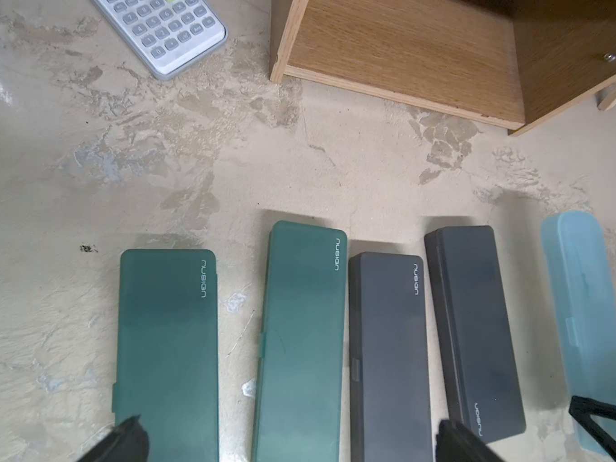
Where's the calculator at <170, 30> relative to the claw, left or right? Left
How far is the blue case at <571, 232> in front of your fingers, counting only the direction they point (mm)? 214 millimeters
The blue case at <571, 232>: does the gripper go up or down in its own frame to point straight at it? Down
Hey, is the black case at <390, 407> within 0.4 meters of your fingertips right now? Yes
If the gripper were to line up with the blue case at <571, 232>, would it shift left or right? Right
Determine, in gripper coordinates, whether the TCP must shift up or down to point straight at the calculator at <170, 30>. Up
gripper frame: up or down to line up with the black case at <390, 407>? Down
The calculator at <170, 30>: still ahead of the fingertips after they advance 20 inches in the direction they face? No
